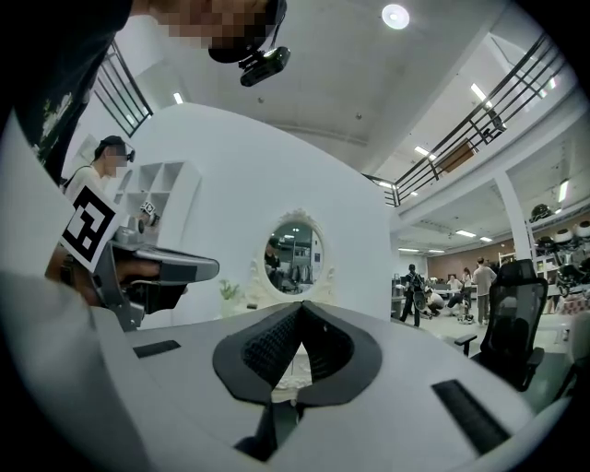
- So how far away from us is the spot at pixel (297,144) in this picture? In feet, please.
- Maybe 4.4 ft.
- What's the range from the camera to the spot at pixel (351,110)? In feet, please.
- I'd estimate 10.6 ft.
- Quick check: how far is the spot at pixel (298,161) from the spot at pixel (355,164)? In feet, please.
- Straight line: 16.1 ft.
